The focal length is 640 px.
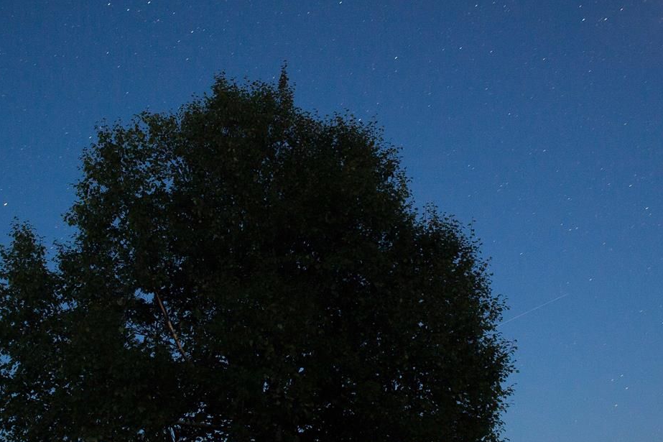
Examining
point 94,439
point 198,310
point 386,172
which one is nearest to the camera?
point 94,439

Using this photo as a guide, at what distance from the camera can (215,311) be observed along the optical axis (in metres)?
13.2

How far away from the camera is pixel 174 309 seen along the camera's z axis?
50.2 ft

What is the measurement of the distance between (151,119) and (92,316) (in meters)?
5.61

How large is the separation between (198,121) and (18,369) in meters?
7.09

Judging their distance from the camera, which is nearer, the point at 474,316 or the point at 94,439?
the point at 94,439

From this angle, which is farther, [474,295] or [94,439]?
[474,295]

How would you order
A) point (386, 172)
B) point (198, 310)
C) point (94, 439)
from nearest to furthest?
point (94, 439), point (198, 310), point (386, 172)

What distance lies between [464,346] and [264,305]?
4.89 m

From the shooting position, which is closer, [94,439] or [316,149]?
[94,439]

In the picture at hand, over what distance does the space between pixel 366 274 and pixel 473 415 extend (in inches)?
166

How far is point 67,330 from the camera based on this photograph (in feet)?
44.9

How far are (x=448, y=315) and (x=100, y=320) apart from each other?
23.8 feet

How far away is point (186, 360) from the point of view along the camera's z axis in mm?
13071

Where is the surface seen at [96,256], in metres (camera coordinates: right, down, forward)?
(-5.39, 0.83, 14.67)

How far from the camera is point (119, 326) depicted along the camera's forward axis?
513 inches

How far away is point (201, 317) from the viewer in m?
13.9

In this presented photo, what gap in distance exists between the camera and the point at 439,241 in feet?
53.5

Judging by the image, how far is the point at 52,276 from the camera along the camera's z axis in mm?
14766

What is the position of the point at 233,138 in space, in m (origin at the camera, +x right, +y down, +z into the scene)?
(-2.41, -2.00, 15.88)

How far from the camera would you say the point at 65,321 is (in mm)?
13064

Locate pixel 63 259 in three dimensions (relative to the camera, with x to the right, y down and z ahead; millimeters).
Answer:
(-6258, 912, 14932)

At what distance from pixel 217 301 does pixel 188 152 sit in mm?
4350
